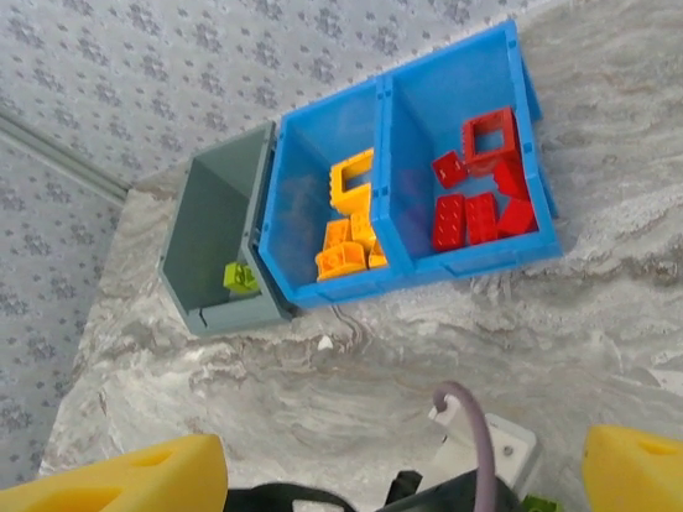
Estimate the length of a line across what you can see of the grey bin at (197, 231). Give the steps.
Real size: about 26.1 cm
Edges: (211, 147), (231, 333)
Size in pixels = sqrt((231 - 211)^2 + (333 - 147)^2) = 187 px
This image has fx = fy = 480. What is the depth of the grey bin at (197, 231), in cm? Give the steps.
Depth = focal length * real size / size in pixels = 480 * 26.1 / 187 = 67.0 cm
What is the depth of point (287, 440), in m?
0.543
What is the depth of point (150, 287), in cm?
79.5
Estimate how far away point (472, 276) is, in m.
0.520
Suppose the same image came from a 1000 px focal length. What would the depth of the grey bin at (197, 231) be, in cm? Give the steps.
Depth = focal length * real size / size in pixels = 1000 * 26.1 / 187 = 139.6 cm
